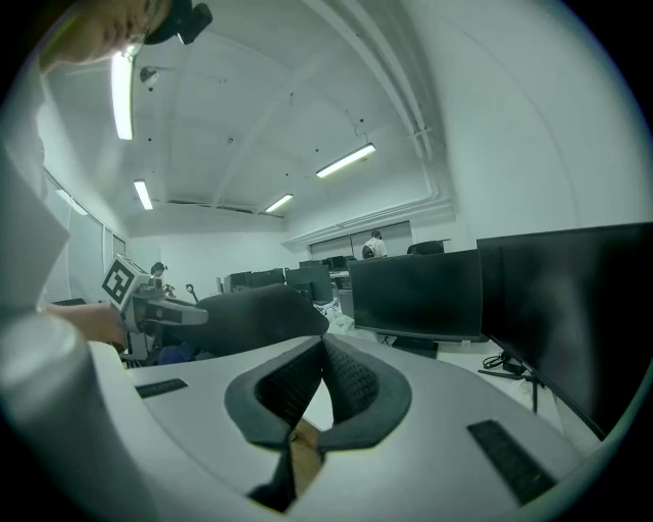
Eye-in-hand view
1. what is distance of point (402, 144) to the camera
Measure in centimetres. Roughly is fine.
249 centimetres.
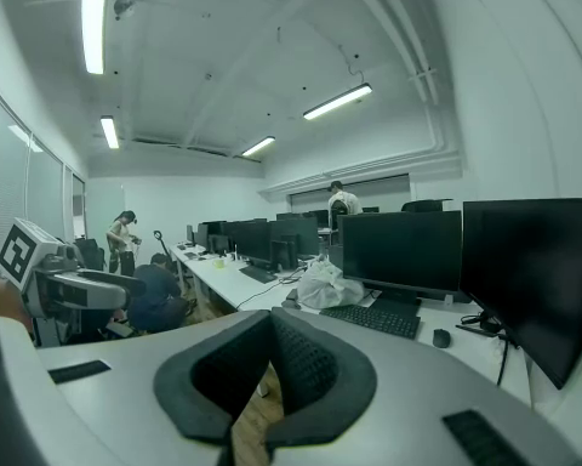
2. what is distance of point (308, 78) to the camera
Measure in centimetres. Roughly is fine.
245 centimetres.
